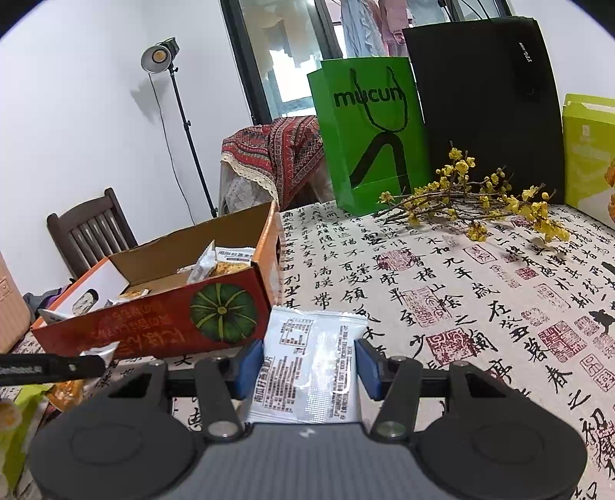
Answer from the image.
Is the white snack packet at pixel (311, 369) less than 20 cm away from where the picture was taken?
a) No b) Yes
b
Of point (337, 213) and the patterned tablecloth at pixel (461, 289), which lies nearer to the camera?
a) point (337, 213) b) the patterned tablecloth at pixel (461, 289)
b
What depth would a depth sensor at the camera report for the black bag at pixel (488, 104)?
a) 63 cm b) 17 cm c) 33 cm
c
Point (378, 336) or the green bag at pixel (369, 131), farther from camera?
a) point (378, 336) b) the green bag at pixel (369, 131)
b
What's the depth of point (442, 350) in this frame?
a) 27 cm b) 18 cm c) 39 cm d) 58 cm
b
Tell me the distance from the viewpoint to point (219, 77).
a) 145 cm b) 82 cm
a
